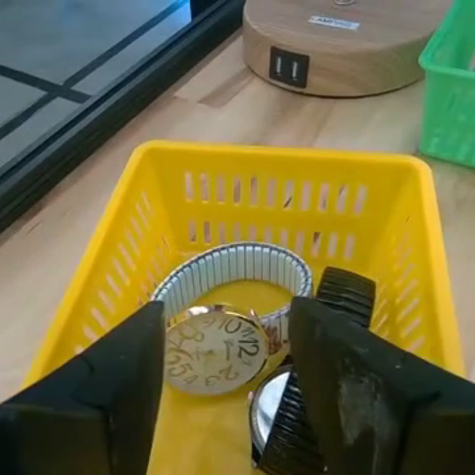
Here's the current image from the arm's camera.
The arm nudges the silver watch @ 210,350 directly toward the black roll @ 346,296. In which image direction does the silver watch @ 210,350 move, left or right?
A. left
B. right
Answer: B
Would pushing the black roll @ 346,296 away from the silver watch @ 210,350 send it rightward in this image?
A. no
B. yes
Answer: B
